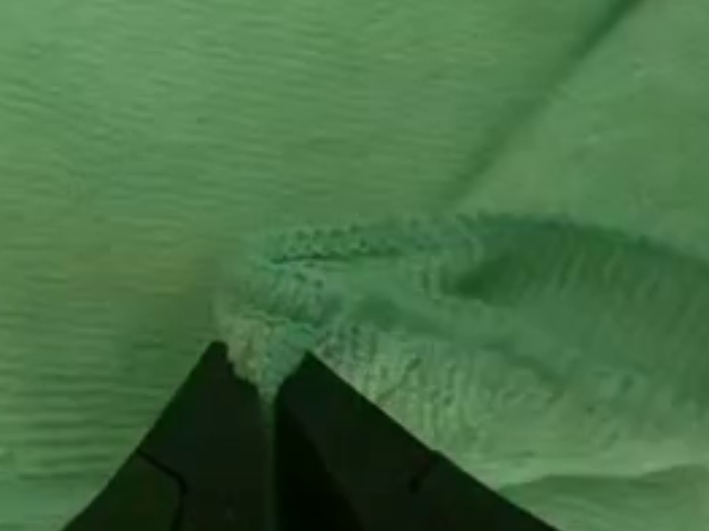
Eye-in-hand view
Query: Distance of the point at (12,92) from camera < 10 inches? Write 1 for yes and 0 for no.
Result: 1
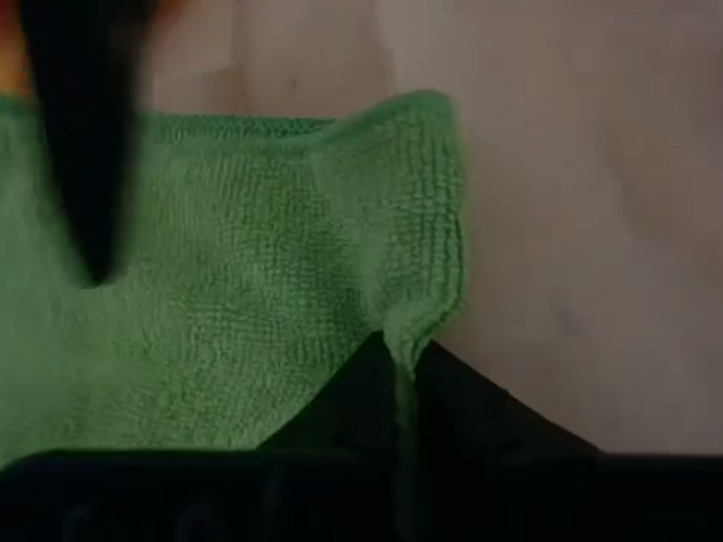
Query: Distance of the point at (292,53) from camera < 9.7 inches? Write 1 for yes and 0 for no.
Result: 1
